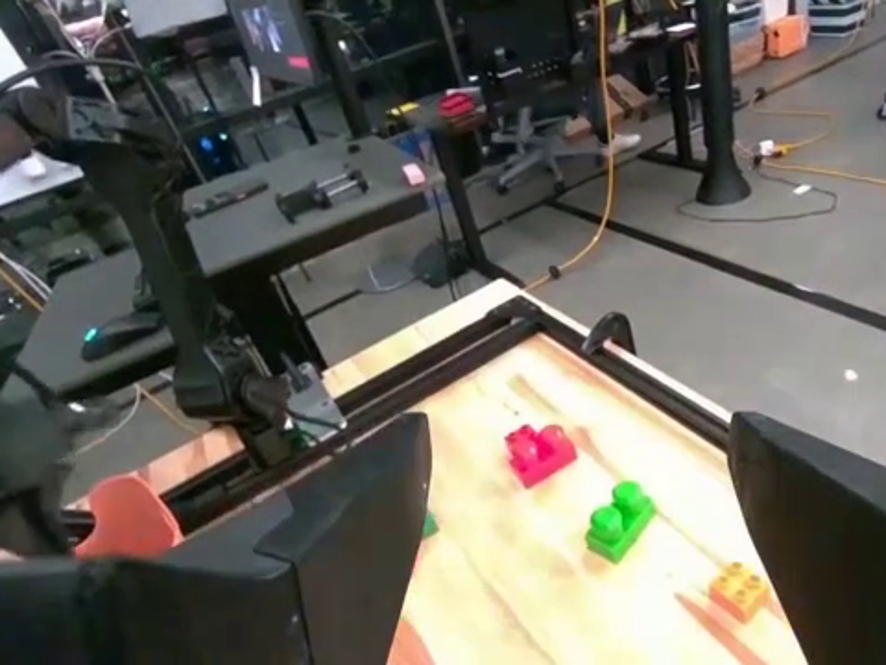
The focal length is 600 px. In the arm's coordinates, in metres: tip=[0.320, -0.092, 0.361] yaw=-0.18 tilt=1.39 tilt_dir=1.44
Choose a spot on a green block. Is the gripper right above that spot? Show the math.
Green block: pixel (619, 519)
Where the gripper would land: below the picture
Offset right in the picture ≈ -0.015 m
Offset up in the picture ≈ 0.263 m
Picture right, in the arm's axes = (cos(yaw), sin(yaw)) = (cos(-0.18), sin(-0.18)) = (0.984, -0.179)
Picture up, in the arm's axes = (-sin(yaw), cos(yaw)) = (0.179, 0.984)
Move = offset right × picture right + offset up × picture up = -0.015 × (0.984, -0.179) + 0.263 × (0.179, 0.984) = (0.032, 0.261) m
New position = tip + move = (0.320, -0.092) + (0.032, 0.261) = (0.352, 0.169) m
Distance to move = √(0.032² + 0.261²) = 0.263 m
Lined up (within 0.02 m)? 0.263 ≥ 0.02, so no
